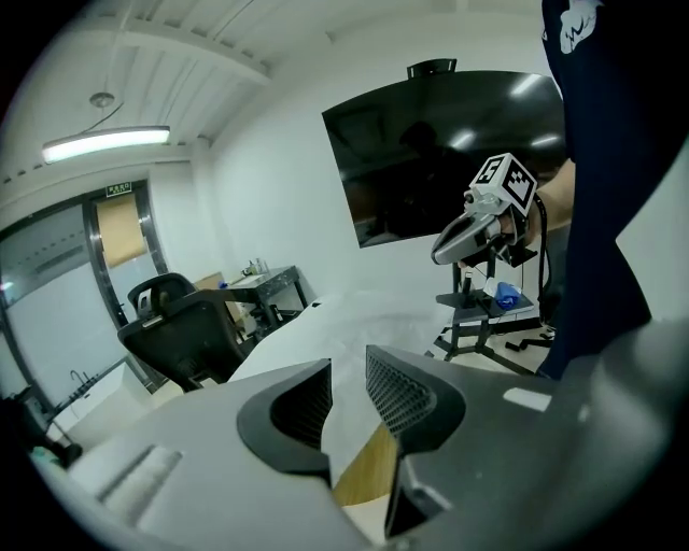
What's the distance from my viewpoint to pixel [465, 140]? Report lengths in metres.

0.5

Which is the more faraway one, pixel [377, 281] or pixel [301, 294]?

pixel [301, 294]

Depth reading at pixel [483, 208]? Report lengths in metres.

0.2

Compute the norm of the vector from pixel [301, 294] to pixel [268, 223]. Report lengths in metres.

0.8

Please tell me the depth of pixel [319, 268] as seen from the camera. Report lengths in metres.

1.5

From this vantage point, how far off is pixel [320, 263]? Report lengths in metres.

1.5

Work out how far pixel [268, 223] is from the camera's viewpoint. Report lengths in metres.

1.6

